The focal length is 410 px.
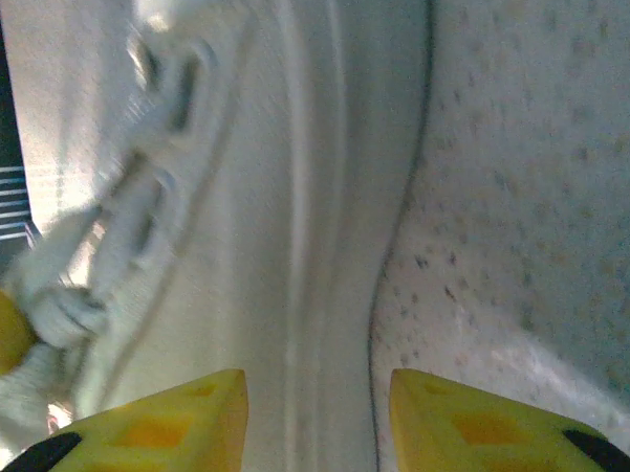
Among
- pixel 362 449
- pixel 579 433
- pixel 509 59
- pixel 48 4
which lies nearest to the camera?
pixel 579 433

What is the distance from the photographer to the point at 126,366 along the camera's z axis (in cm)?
9.9

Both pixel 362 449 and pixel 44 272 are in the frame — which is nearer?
pixel 44 272

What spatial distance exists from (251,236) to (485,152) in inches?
2.40

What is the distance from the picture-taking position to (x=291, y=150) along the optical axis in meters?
0.089

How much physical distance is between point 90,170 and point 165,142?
29.2 cm

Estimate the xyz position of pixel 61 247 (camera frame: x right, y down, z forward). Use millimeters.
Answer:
(-67, 3, 107)

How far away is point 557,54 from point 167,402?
104mm

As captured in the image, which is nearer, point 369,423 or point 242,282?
point 242,282

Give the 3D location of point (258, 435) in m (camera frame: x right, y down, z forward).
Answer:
(-0.014, 0.051, 0.104)

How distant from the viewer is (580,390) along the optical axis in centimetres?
9.5

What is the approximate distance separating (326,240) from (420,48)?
0.052 meters

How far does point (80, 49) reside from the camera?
305 millimetres

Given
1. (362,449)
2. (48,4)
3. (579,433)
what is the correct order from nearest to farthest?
(579,433)
(362,449)
(48,4)

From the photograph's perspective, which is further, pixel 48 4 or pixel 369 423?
pixel 48 4

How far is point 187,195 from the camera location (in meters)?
0.096

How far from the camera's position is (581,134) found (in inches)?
3.38

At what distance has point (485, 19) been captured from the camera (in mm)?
95

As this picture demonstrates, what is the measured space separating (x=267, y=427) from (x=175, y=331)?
3.5cm

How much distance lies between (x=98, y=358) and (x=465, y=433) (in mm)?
86

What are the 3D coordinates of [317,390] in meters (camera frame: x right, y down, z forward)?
(0.001, 0.045, 0.119)

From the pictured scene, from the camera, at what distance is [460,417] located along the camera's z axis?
0.230 feet

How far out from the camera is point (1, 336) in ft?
0.316
